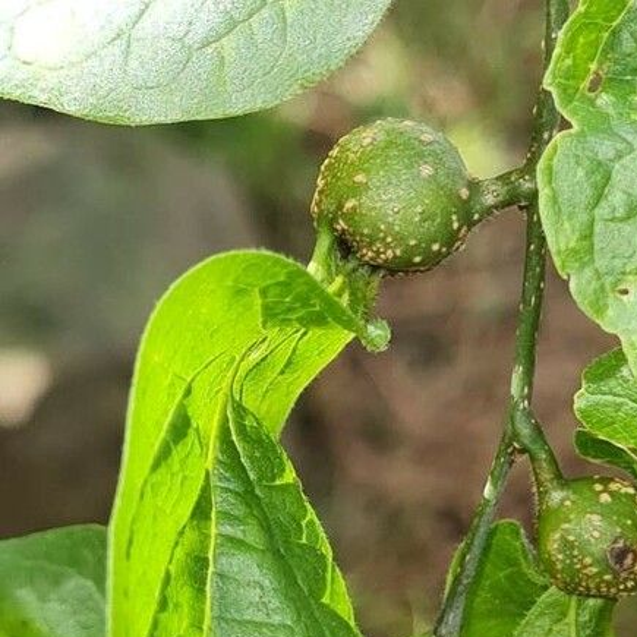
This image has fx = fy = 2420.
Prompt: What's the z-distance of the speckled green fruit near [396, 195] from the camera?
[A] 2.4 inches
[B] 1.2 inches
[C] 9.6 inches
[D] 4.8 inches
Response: [C]

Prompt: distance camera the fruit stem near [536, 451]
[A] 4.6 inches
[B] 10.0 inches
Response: [B]

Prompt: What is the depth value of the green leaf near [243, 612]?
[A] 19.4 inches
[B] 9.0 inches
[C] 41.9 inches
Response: [B]

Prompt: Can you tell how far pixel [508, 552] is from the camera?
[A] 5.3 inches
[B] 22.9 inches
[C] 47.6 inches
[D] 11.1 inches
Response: [D]

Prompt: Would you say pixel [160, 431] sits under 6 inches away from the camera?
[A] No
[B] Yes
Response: [A]

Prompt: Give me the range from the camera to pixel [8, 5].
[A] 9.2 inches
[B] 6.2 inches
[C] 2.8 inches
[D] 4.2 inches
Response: [A]

